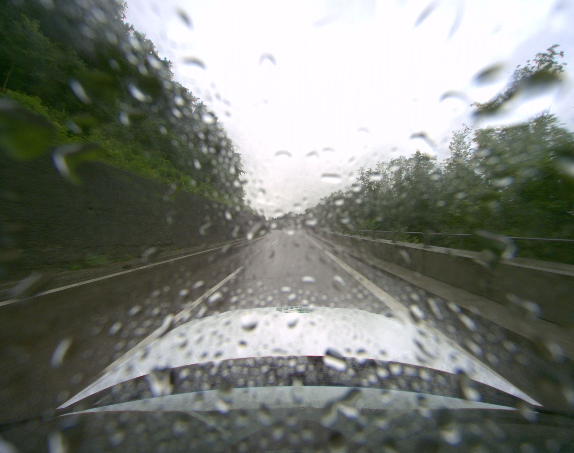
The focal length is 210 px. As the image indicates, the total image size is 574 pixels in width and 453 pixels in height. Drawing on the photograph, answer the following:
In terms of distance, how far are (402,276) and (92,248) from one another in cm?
1093

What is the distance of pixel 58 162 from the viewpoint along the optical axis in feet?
26.5

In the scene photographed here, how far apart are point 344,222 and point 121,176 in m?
28.7

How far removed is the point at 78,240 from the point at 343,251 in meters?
11.6

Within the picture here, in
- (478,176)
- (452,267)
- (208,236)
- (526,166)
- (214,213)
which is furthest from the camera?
(214,213)

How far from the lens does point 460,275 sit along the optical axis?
14.8 ft

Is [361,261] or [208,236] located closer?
[361,261]

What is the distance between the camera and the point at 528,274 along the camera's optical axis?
10.5 feet

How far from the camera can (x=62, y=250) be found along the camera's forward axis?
717 centimetres

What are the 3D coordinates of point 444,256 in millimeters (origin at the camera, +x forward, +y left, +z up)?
(4998, -3577, -723)

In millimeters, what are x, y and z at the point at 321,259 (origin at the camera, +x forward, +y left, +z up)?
(38281, -5493, -6013)

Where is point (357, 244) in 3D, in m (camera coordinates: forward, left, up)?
(11.97, -3.72, -1.08)

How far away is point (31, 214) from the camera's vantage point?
265 inches

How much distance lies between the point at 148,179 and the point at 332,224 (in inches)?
1335

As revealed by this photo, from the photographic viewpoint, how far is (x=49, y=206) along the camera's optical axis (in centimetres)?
723

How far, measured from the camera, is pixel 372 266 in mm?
7609

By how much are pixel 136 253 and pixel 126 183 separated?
3879mm

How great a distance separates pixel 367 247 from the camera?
33.6 ft

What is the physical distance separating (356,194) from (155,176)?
22.4 metres

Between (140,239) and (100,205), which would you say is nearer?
(100,205)

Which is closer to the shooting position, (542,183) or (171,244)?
(542,183)

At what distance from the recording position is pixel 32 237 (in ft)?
21.3

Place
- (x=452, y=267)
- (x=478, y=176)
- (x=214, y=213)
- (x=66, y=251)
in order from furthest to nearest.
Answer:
(x=214, y=213) > (x=478, y=176) > (x=66, y=251) > (x=452, y=267)
